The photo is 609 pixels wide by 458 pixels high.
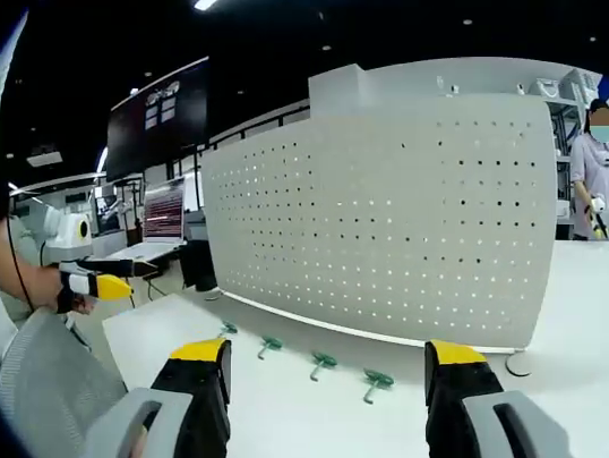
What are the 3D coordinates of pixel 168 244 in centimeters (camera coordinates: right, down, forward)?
(-51.5, 5.6, 79.8)

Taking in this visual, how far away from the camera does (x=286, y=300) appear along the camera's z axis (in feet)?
1.554

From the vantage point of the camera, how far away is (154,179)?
3663 mm

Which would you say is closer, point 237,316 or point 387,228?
point 387,228

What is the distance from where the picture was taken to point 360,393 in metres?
0.251

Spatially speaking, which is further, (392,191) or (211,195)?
(211,195)

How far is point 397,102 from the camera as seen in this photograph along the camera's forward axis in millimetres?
278

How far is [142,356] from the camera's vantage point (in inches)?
12.87

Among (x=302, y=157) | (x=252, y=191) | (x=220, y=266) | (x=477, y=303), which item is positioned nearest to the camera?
(x=477, y=303)

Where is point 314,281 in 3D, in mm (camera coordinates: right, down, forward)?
(17, 94, 422)

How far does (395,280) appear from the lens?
0.332 m

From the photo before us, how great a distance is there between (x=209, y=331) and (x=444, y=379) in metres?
0.466

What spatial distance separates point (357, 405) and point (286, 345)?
0.577 ft

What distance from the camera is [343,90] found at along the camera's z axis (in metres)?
2.616

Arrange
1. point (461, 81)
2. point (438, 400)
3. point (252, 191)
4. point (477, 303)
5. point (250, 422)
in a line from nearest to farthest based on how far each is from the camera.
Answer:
point (438, 400) < point (250, 422) < point (477, 303) < point (252, 191) < point (461, 81)

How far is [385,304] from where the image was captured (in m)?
0.348

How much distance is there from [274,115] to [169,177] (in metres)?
3.528

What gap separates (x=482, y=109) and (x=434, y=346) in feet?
0.955

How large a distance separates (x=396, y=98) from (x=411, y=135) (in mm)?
2693

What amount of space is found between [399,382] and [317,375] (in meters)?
0.115

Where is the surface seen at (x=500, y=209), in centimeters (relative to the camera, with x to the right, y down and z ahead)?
(24.5, -2.6, 22.6)

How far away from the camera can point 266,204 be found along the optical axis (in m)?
0.454

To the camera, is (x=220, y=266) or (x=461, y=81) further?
(x=461, y=81)
